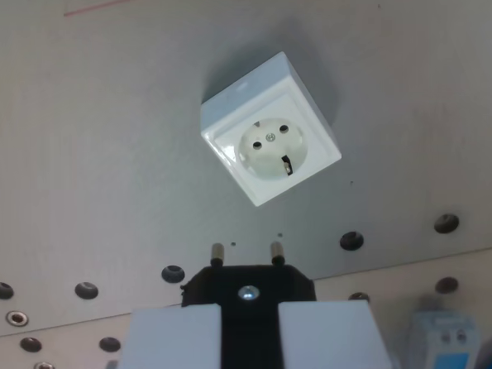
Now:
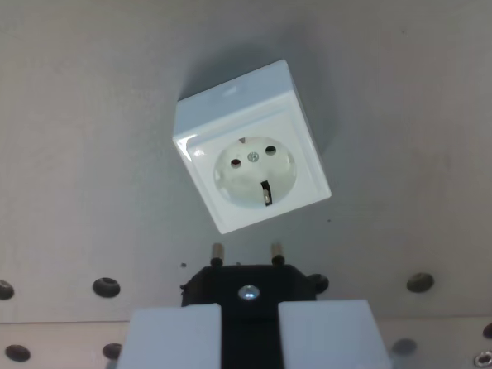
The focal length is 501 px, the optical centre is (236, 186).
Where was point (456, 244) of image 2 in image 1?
[472, 182]
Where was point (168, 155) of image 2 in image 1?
[202, 152]
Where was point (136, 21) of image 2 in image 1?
[155, 46]
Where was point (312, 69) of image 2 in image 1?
[307, 54]
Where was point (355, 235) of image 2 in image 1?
[378, 191]
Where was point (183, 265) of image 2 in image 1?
[233, 244]
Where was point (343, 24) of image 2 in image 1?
[326, 11]
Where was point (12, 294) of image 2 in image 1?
[97, 293]
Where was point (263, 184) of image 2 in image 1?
[283, 158]
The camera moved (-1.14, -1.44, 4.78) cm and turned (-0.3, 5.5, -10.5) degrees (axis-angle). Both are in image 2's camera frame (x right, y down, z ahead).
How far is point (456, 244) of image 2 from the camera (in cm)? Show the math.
Match in image 1: (472, 182)
Lens distortion: small
Corrected for the turn = (472, 182) rotated by (0.3, -5.5, 10.5) degrees = (413, 217)
Disparity in x = 413 - 456 = -43 px
Pixels from centre = 413 - 236 = 177 px
Depth = (focal length * move right - pixels from centre * move ahead) / disparity = (501 * (-1.14) - 177 * 4.78) / (-43) = (-571.14 - 846.06) / (-43) = -1417.2 / (-43) = 33.0 cm
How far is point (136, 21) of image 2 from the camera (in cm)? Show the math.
Match in image 1: (155, 46)
Lens distortion: small
Corrected for the turn = (155, 46) rotated by (0.3, -5.5, 10.5) degrees = (133, 24)
Disparity in x = 133 - 136 = -3 px, too small to triangulate
Estimated depth: about 25.0 cm
